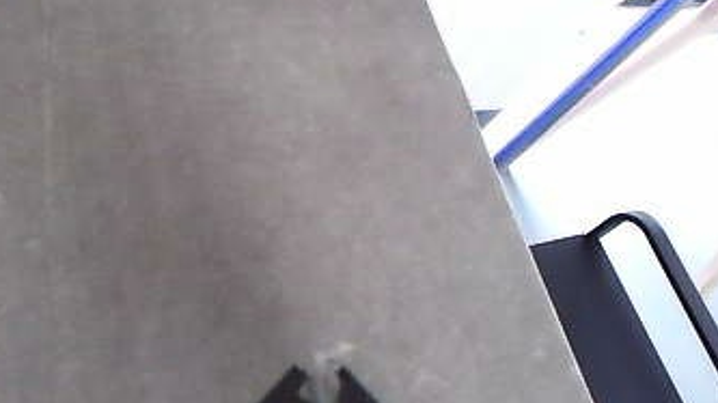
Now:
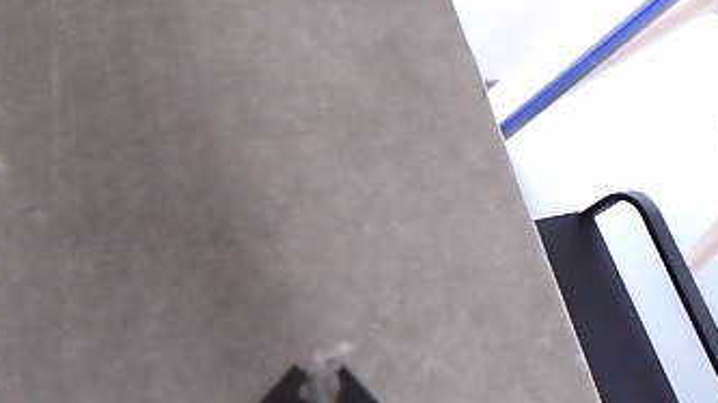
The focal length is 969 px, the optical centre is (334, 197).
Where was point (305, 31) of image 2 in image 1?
[291, 59]
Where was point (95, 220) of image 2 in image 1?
[88, 247]
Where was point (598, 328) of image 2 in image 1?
[607, 349]
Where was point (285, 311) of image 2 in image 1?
[277, 330]
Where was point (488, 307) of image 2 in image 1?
[480, 321]
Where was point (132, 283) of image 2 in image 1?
[125, 306]
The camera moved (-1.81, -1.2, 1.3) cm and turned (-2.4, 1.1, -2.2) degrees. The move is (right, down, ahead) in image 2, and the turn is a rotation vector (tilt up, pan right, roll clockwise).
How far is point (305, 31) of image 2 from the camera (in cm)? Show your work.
In image 1: (291, 59)
Lens distortion: small
With the camera's turn undone = (291, 59) rotated by (2.4, -1.1, 2.2) degrees = (278, 15)
Disparity in x = 278 - 305 = -27 px
Pixels from centre = 278 - 334 = -56 px
Depth = (focal length × move right - pixels from centre × move ahead) / disparity = (969 × (-1.81) - (-56) × 1.3) / (-27) = (-1753.89 - (-72.8)) / (-27) = -1681.09 / (-27) = 62.3 cm
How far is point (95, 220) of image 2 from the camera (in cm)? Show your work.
In image 1: (88, 247)
Lens distortion: small
With the camera's turn undone = (88, 247) rotated by (2.4, -1.1, 2.2) degrees = (67, 197)
Disparity in x = 67 - 95 = -28 px
Pixels from centre = 67 - 334 = -267 px
Depth = (focal length × move right - pixels from centre × move ahead) / disparity = (969 × (-1.81) - (-267) × 1.3) / (-28) = (-1753.89 - (-347.1)) / (-28) = -1406.79 / (-28) = 50.2 cm
